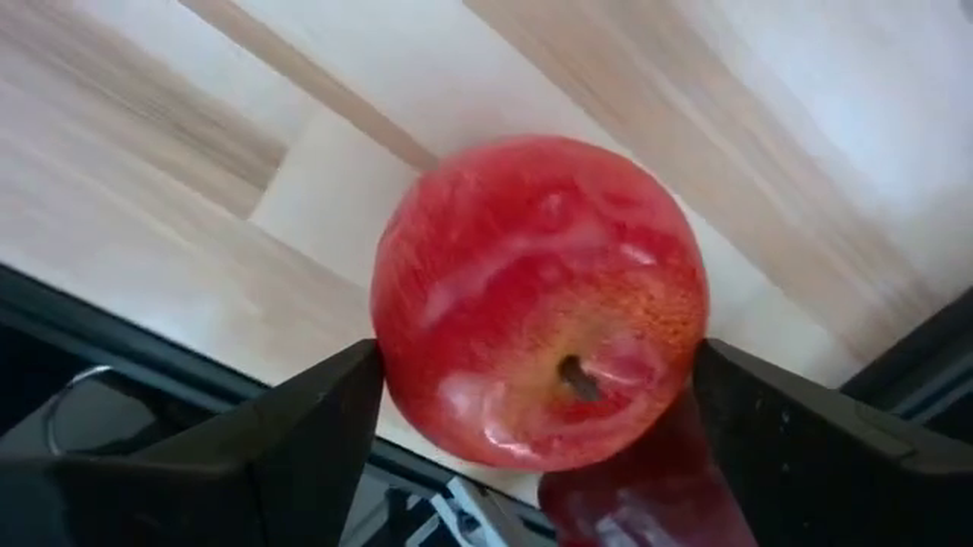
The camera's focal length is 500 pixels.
Q: Locate a red apple and estimate the distance from the camera (centimeters). If it isn't there, say N/A.
A: (541, 304), 8.9 centimeters
